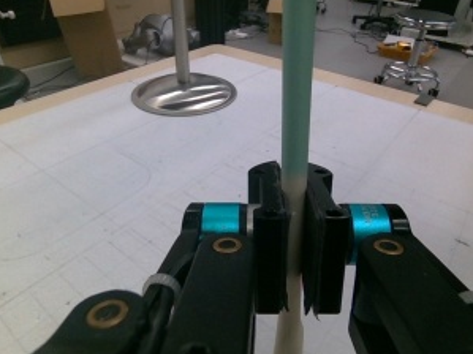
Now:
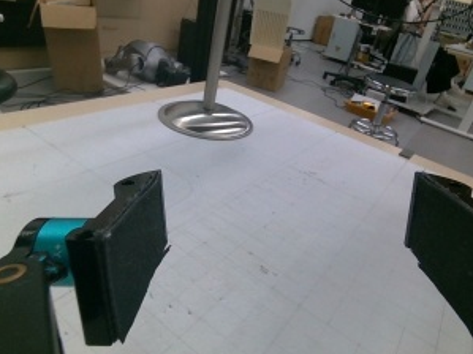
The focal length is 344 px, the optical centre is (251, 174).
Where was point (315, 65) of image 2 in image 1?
[343, 10]
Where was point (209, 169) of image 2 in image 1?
[175, 152]
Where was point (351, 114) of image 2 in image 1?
[385, 59]
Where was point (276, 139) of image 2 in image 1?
[261, 105]
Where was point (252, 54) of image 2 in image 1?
[269, 9]
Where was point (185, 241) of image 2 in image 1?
[128, 241]
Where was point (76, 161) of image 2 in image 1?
[30, 162]
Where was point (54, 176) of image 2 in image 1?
[3, 181]
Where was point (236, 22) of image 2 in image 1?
out of view
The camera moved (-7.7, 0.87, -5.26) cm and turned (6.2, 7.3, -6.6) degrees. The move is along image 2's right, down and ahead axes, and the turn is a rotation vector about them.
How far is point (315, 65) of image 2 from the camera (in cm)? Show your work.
In image 1: (343, 10)
Lens distortion: small
Corrected for the turn = (343, 10) rotated by (-6.2, -7.3, 6.6) degrees = (309, 66)
Disparity in x = 309 − 315 = -6 px, too small to triangulate
Depth by eye ≈ 442.4 cm
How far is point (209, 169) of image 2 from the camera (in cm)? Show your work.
In image 1: (175, 152)
Lens distortion: small
Corrected for the turn = (175, 152) rotated by (-6.2, -7.3, 6.6) degrees = (129, 178)
Disparity in x = 129 − 209 = -80 px
Pixels from centre = 129 − 251 = -122 px
Depth = (focal length × move right − pixels from centre × move ahead) ÷ disparity = (344 × (-7.7) − (-122) × (-5.26)) ÷ (-80) = (-2648.8 − 641.72) ÷ (-80) = -3290.52 ÷ (-80) = 41.1 cm
